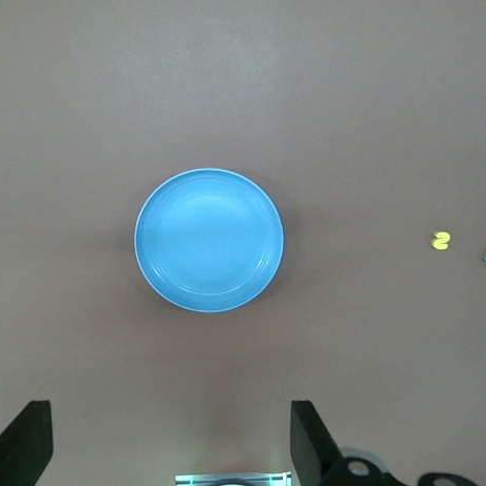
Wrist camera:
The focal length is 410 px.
Side to side, the width of the blue plate seen at <210, 230> is about 19.6 centimeters.
The distance between the lens and the blue plate seen at <210, 230> is 55.2 centimeters.
